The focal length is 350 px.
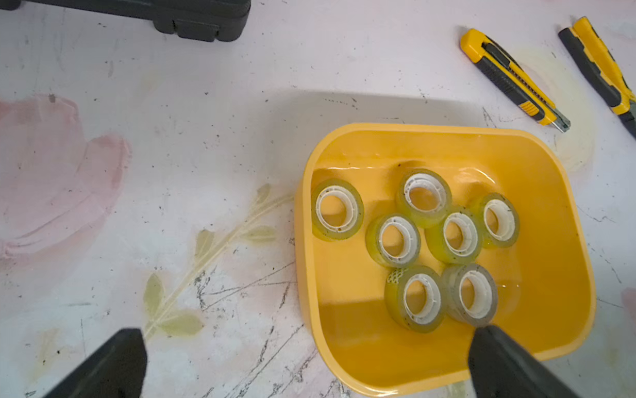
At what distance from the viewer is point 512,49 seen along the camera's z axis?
1.336 ft

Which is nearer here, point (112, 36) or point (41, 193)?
point (41, 193)

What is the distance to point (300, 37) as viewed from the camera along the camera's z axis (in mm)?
313

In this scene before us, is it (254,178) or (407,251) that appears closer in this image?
(254,178)

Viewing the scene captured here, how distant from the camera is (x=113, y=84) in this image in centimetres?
25.3

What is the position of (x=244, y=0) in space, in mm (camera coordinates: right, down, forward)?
(-54, -136, 237)

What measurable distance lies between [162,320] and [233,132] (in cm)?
13.7

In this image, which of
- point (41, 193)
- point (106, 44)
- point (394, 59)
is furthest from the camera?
point (394, 59)

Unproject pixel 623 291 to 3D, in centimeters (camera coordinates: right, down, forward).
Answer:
(32.9, 8.9, 39.8)

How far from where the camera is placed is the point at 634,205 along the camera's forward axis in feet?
1.41

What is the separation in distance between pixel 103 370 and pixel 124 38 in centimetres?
25.9

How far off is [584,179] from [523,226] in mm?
136

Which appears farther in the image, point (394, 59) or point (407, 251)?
point (394, 59)

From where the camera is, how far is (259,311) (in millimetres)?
268

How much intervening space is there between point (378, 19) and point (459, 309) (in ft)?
0.88

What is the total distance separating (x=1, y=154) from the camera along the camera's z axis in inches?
8.84

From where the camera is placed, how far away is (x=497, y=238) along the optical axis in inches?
12.93

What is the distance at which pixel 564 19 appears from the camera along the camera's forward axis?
17.75 inches

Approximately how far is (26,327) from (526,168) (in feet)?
1.28

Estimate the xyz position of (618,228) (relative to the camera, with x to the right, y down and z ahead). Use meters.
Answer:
(0.342, 0.029, 0.413)

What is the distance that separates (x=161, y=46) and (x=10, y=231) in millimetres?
160

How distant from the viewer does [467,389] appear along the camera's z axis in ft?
1.04

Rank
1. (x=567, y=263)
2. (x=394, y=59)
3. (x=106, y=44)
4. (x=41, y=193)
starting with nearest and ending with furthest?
1. (x=41, y=193)
2. (x=106, y=44)
3. (x=567, y=263)
4. (x=394, y=59)
